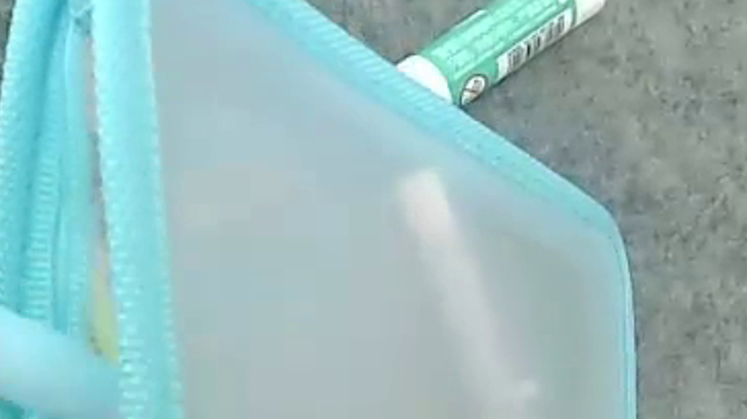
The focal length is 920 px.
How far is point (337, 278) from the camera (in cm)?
20.0
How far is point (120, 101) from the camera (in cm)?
13.3
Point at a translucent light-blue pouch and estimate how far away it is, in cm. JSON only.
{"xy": [343, 292], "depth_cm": 20.2}
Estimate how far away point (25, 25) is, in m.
0.14
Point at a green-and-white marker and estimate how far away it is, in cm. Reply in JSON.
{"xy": [493, 42], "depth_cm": 25.0}
